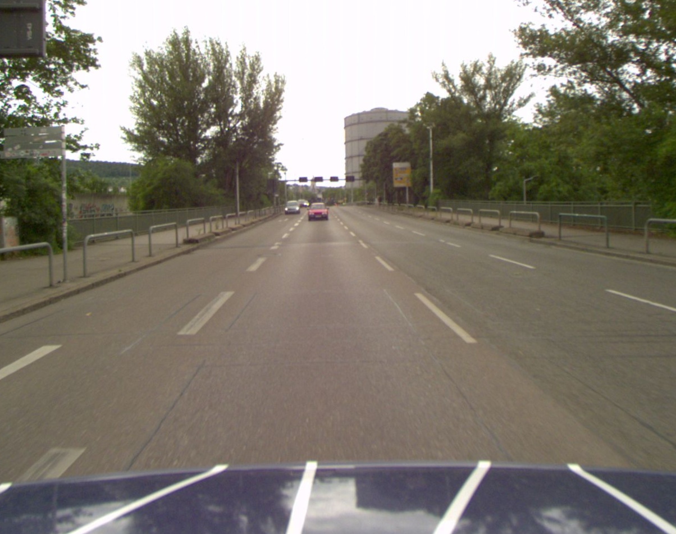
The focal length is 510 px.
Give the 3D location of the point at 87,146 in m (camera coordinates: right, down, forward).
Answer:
(-10.36, -4.97, 20.07)

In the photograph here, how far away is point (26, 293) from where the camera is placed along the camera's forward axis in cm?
973

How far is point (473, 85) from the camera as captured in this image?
52.4 m

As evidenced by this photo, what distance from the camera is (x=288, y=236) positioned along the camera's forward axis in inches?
989

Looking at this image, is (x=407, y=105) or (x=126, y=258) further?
(x=407, y=105)

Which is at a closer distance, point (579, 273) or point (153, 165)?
point (579, 273)

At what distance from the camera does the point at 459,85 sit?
190 ft

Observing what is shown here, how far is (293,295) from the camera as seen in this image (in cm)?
946

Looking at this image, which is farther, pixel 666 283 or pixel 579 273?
pixel 579 273

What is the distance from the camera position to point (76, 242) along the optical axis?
17884mm

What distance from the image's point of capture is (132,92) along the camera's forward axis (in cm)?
5575

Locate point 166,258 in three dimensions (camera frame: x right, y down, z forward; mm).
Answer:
(-5423, -307, 15792)

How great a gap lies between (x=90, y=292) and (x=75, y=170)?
11110 millimetres

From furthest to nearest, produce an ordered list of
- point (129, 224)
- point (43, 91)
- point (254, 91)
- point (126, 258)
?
point (254, 91) → point (129, 224) → point (43, 91) → point (126, 258)

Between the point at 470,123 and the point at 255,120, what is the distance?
2321 centimetres

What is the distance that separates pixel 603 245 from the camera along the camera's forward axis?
53.1 ft

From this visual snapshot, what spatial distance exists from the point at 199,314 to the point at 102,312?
1778 mm

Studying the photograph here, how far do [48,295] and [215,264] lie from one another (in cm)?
563

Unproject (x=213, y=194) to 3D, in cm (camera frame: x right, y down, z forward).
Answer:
(-1192, -693, 4735)

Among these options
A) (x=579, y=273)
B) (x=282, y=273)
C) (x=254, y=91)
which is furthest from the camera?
(x=254, y=91)

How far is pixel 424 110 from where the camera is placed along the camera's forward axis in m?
62.4

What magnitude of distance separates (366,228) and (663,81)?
1513 cm

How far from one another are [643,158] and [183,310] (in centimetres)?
1743
